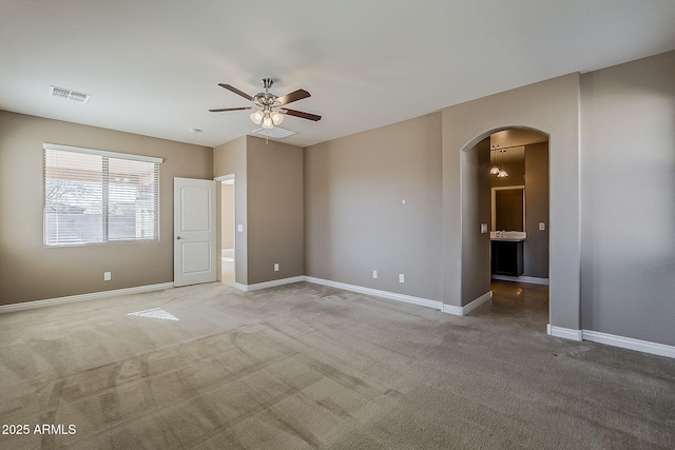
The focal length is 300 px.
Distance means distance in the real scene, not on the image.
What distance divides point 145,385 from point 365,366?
181 centimetres

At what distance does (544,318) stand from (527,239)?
2962mm

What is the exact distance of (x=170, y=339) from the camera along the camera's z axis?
3266mm

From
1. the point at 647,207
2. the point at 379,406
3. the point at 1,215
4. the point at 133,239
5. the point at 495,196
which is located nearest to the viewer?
the point at 379,406

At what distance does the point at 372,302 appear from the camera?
4.70m

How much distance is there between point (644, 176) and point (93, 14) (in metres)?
5.07

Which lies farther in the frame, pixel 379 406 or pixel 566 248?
pixel 566 248

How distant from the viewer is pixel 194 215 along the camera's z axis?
6.05m

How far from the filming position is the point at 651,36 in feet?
8.44

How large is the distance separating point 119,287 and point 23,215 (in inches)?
66.6

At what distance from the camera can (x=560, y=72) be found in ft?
10.3

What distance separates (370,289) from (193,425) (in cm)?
367

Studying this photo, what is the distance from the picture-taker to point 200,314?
4148 millimetres

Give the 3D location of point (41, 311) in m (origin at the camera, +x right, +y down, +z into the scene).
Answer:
(-4.27, 1.25, 4.29)

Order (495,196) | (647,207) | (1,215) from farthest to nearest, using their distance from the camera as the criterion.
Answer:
(495,196) → (1,215) → (647,207)

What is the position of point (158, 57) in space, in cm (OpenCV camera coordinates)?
(-171, -161, 285)

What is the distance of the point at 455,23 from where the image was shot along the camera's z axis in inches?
94.0

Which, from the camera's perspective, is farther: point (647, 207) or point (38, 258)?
point (38, 258)

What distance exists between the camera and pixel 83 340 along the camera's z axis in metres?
3.24

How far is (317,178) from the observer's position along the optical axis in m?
6.18

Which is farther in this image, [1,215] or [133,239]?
[133,239]

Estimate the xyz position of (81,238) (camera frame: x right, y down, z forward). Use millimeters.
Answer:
(-4204, 225, 4883)

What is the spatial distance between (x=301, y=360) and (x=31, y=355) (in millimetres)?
2629
